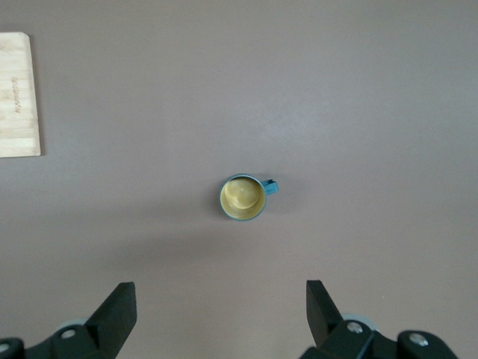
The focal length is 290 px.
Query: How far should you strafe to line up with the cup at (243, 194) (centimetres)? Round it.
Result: 2 centimeters right, approximately.
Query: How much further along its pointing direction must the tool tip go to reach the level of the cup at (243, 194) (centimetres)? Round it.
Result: That'd be 42 centimeters.
